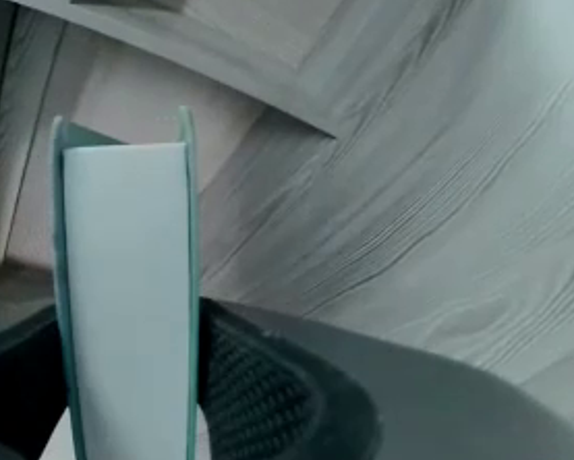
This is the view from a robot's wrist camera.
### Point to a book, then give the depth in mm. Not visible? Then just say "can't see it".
column 127, row 332, 79 mm

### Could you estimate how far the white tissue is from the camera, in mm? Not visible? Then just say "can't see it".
can't see it

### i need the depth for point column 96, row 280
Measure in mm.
~74 mm

